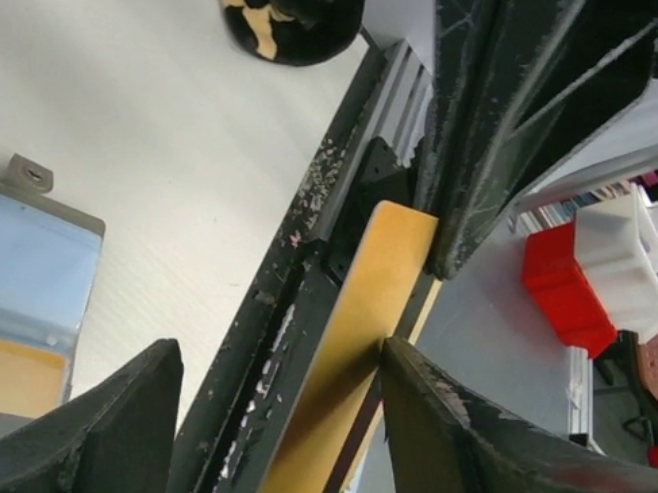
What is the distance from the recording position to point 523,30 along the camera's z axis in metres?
0.12

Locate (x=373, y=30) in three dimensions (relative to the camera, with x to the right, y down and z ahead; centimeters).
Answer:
(5.5, -28.0, 77.3)

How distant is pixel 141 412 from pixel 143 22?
16.20 inches

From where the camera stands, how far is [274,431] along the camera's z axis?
16.47 inches

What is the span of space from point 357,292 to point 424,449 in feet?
0.17

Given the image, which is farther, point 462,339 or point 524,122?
point 462,339

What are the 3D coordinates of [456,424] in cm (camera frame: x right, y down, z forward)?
(1.8, 2.6, 8.5)

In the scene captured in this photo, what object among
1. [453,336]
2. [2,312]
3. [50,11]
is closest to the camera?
[2,312]

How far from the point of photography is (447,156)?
140 millimetres

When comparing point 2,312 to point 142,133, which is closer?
point 2,312

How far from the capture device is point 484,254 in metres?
0.78

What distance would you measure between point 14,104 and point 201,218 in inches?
5.64

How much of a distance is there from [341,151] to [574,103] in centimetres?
43.5

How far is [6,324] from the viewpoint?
11.25 inches

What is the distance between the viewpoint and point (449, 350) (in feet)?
2.10

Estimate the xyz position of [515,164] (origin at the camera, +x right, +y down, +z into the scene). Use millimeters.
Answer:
(46, -21, 152)

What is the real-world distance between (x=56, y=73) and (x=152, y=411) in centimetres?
33.8

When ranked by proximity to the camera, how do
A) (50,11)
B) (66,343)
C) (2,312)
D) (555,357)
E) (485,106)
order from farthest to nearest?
(555,357) > (50,11) > (66,343) > (2,312) > (485,106)

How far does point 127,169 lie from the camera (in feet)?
1.26

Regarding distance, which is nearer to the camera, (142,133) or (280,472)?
(280,472)

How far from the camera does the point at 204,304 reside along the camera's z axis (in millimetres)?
402

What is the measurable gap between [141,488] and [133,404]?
13 mm

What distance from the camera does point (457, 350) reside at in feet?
2.14
